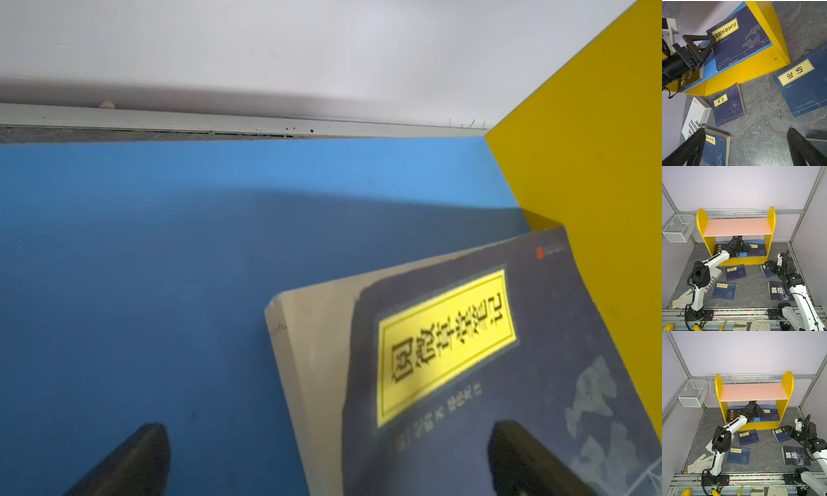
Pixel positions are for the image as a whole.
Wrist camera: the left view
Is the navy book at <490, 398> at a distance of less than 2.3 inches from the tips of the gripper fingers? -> No.
